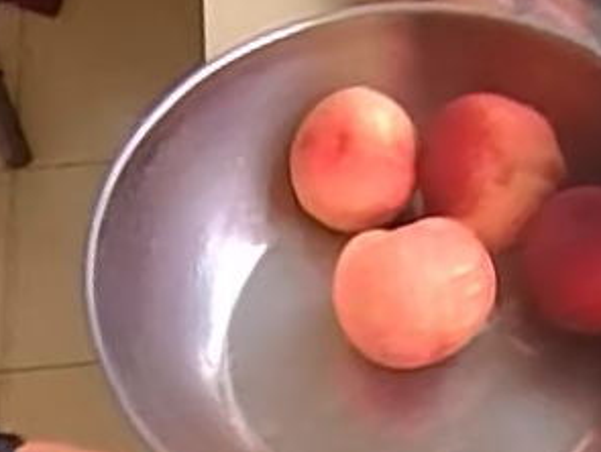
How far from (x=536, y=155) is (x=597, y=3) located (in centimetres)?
14.3

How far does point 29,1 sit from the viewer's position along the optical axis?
192.9cm

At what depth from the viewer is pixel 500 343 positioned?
67.1cm

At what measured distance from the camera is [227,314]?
0.702 m

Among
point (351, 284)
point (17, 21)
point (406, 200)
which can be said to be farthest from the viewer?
point (17, 21)

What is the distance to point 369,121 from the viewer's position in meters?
0.673

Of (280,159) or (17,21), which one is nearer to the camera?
(280,159)

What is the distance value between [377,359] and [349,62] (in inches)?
6.44

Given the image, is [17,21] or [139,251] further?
[17,21]

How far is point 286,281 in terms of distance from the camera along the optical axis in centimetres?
69.7

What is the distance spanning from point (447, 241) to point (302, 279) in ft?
0.320

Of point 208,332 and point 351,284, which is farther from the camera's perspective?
point 208,332

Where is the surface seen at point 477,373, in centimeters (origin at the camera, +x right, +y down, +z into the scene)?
(9.1, 7.6, 66.6)

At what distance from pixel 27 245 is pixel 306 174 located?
111.1cm

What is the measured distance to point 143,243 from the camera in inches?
26.12

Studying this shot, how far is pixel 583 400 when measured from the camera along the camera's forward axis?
0.666m

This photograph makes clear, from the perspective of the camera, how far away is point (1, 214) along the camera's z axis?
5.693ft

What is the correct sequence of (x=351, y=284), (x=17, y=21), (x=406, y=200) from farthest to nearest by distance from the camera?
(x=17, y=21), (x=406, y=200), (x=351, y=284)

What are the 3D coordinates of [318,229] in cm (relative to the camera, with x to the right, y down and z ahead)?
(1.0, 0.2, 71.4)

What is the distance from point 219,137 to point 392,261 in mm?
128

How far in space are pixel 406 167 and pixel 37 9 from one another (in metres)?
1.354

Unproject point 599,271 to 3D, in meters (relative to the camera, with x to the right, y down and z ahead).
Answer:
(0.144, 0.022, 0.625)

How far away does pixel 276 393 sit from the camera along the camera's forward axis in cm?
67.1
